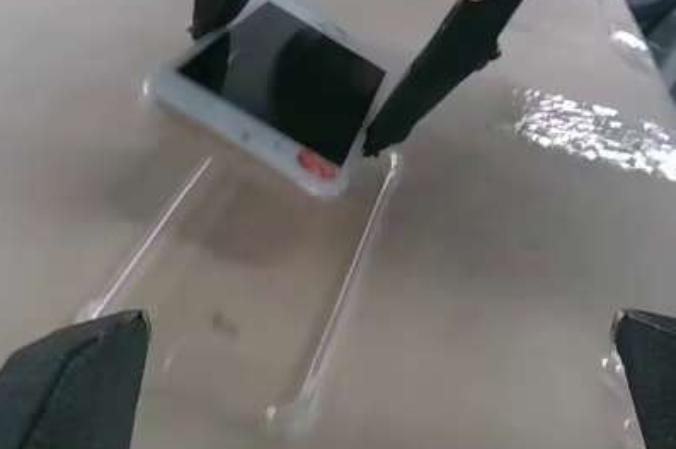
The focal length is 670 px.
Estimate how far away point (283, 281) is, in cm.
19.2
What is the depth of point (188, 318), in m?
0.176
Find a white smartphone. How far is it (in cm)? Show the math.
Location: (274, 107)
Endpoints: (203, 39), (363, 133)
Span in pixels = sqrt((363 - 203)**2 + (133 - 39)**2) = 186 px
True span ~ 5.5 cm
Distance from the camera = focal length * true span / span in pixels = 670 * 5.5 / 186 = 19.8 cm
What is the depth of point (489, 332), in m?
0.193
